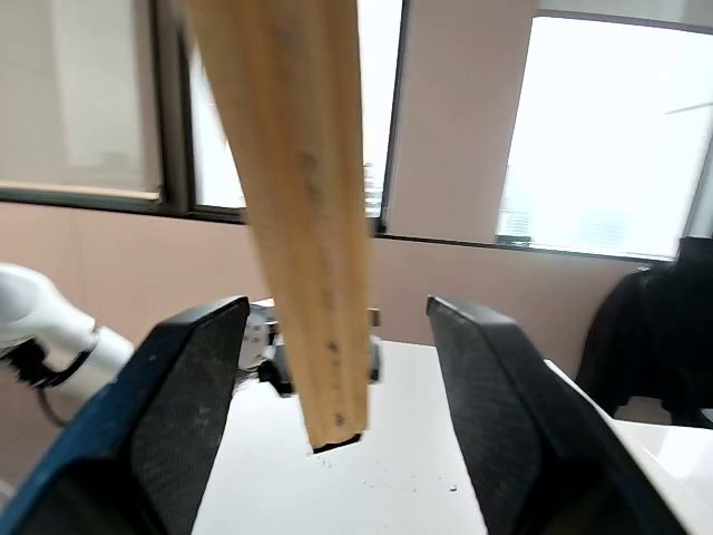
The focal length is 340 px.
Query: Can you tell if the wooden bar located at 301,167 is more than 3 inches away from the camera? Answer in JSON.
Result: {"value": true}
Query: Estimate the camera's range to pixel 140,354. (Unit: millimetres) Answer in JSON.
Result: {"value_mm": 67}
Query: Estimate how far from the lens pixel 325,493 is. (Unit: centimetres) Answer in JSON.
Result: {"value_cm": 46.5}
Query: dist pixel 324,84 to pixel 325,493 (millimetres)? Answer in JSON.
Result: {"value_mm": 506}
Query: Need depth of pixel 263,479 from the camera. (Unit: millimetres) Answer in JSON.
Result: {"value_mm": 475}
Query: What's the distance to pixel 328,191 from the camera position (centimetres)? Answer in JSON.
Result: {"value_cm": 10.0}
